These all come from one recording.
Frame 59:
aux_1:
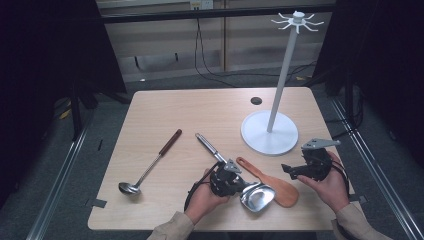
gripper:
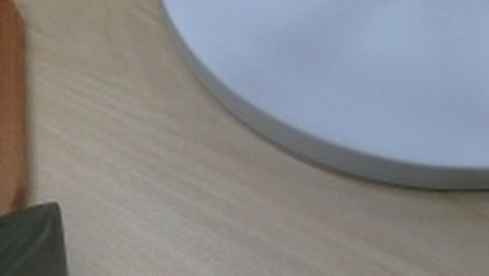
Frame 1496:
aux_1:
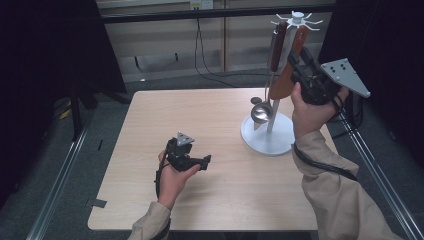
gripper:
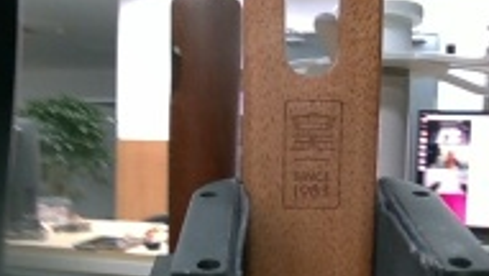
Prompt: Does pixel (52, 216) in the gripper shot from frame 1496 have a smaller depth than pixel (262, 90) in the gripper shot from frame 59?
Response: Nope

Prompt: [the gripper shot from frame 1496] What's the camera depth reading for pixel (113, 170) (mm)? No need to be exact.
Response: 4948

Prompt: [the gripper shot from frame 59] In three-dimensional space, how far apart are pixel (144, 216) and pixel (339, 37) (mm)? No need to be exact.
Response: 88

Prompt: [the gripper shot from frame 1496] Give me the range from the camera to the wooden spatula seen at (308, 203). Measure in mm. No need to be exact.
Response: 91

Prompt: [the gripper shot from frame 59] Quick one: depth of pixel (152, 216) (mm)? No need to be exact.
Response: 167

